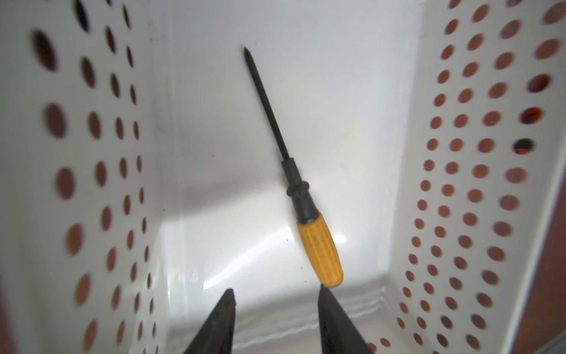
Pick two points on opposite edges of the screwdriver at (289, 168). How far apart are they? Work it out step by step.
Actual size ≈ 16.5 cm
Opposite edges: (243, 50), (335, 286)
Apparent size = √((335 - 243)² + (286 - 50)²) = 253 px
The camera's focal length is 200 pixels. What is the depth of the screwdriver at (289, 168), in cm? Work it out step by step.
Depth = focal length · actual size / apparent size = 200 · 16.5 / 253 = 13.0 cm
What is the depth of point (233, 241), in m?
0.142
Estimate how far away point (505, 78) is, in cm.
11.1
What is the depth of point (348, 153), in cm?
15.7
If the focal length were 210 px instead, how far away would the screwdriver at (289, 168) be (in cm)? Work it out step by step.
Depth = focal length · actual size / apparent size = 210 · 16.5 / 253 = 13.7 cm
